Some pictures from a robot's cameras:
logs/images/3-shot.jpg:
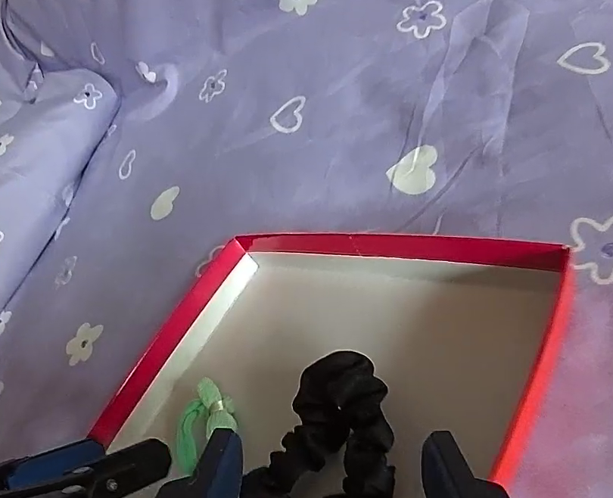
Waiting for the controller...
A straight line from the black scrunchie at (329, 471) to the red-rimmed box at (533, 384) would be 9.0 centimeters long.
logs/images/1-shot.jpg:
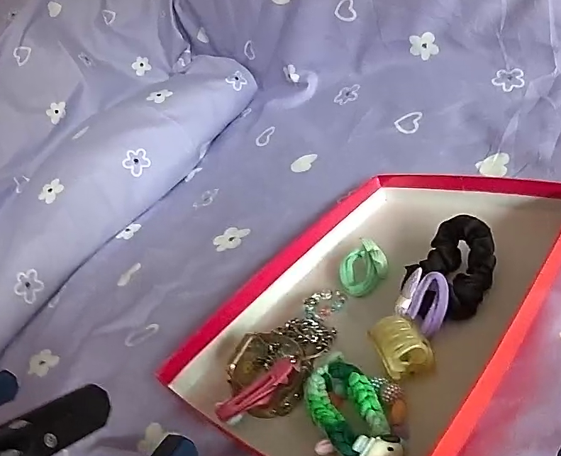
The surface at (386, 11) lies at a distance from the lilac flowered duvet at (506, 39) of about 18.3 centimeters.
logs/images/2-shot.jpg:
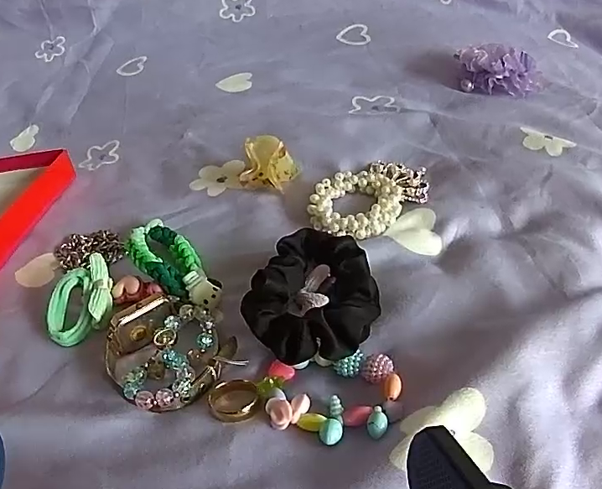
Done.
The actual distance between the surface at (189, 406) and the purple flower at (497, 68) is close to 37.6 centimeters.
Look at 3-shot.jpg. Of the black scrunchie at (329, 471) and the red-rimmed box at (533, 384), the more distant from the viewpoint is the black scrunchie.
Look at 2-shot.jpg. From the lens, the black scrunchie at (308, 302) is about 23.6 centimeters away.
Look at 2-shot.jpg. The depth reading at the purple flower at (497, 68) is 41.6 centimeters.
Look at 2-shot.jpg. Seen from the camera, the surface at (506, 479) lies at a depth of 17.2 centimeters.
